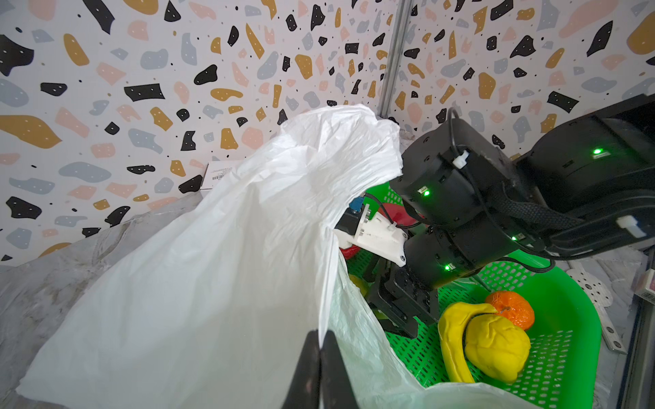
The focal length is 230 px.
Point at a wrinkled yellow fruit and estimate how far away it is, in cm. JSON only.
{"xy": [496, 350], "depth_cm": 27.5}
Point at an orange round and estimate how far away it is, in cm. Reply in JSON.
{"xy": [512, 307], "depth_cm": 32.0}
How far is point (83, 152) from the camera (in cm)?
38.3
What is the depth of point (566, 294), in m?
0.30
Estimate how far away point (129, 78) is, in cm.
37.1
